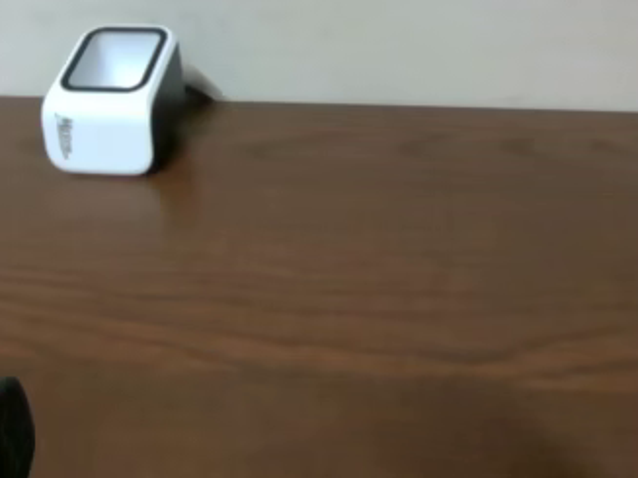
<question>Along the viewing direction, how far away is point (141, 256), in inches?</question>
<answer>16.4 inches.</answer>
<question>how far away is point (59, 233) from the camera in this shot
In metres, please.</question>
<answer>0.441 metres.</answer>
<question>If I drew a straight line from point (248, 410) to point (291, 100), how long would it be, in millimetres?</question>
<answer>372 millimetres.</answer>
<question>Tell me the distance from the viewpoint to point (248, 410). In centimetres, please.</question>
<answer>31.1 centimetres.</answer>
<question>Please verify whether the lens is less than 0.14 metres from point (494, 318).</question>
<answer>No.</answer>
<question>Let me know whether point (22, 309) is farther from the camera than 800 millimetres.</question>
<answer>No.</answer>
